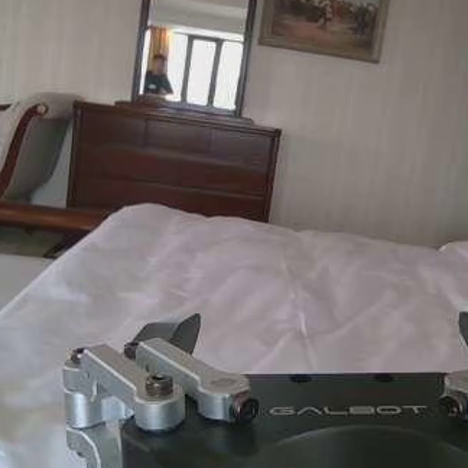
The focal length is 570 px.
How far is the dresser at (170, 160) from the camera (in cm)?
323.8
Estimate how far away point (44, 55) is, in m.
3.534
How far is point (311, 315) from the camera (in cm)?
105.7
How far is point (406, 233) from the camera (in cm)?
398.7
